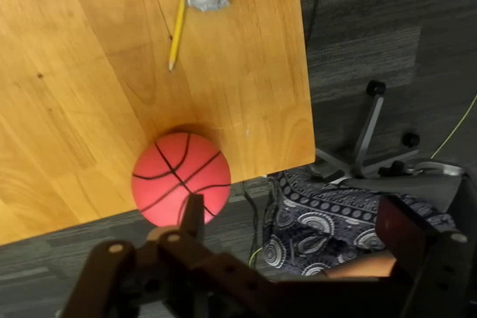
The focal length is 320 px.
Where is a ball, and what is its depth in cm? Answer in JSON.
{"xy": [181, 169], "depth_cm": 34.9}
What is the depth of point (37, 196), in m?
0.465
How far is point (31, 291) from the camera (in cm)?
209.7
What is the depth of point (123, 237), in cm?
188.3
